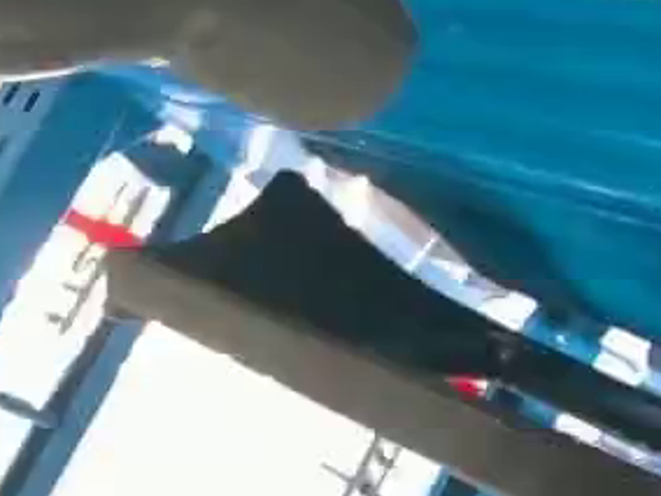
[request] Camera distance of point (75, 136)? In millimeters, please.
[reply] 387 mm
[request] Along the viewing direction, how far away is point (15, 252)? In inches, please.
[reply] 15.0 in
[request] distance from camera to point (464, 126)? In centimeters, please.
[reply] 25.2 cm
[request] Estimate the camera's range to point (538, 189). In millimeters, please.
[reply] 240 mm
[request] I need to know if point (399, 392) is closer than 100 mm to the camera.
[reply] no
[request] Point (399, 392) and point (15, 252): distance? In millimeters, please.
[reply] 218 mm
